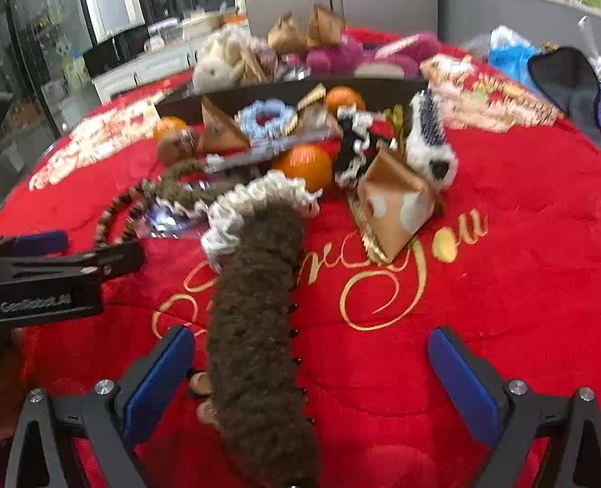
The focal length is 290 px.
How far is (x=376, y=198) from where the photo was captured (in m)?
0.137

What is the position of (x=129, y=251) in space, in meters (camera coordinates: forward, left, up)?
(0.142, 0.098, -0.004)

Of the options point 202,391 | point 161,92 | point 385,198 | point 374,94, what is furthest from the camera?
point 161,92

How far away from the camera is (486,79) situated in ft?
0.931

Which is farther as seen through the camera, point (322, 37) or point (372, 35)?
point (372, 35)

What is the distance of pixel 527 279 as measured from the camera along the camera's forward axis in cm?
11.3

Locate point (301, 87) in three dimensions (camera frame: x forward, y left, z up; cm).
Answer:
(24.8, 0.0, 15.2)

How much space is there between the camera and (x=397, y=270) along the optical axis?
0.433 feet

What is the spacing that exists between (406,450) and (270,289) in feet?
0.266

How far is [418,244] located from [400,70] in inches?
8.71

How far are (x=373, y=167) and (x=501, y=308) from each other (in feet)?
0.307

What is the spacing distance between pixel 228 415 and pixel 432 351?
8.0 cm

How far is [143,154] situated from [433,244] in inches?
11.80

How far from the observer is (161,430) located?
0.094m

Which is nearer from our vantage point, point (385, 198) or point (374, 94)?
point (385, 198)

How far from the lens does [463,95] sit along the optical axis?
0.280 metres

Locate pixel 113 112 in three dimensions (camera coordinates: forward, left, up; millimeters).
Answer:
(465, 402, 279)

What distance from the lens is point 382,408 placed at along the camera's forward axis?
0.093 metres

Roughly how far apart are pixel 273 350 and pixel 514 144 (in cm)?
26.4

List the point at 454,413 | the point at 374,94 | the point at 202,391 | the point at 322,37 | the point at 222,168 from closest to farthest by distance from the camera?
the point at 454,413 < the point at 202,391 < the point at 222,168 < the point at 374,94 < the point at 322,37

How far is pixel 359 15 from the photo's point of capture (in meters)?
0.961

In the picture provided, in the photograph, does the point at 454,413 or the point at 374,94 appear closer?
the point at 454,413

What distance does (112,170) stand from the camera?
0.265 m
